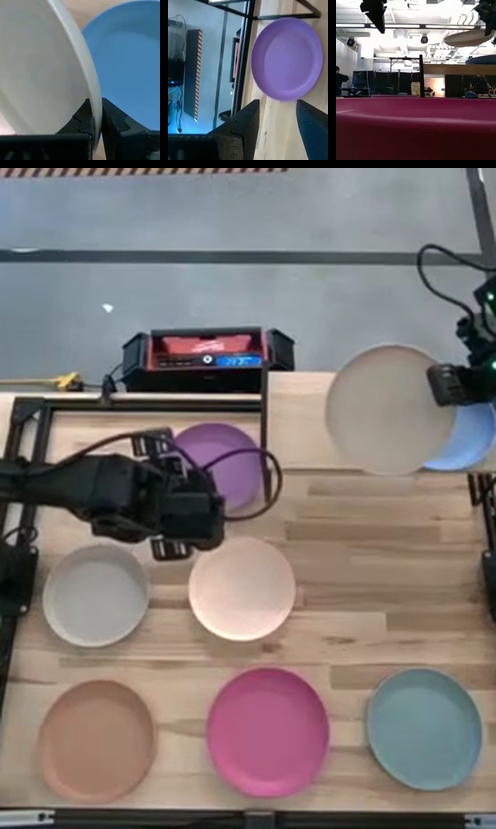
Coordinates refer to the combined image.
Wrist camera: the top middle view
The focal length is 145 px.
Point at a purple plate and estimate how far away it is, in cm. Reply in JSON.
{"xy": [287, 57], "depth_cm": 36.0}
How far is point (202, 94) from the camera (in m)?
2.271
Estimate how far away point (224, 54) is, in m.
1.899
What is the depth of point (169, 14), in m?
2.907
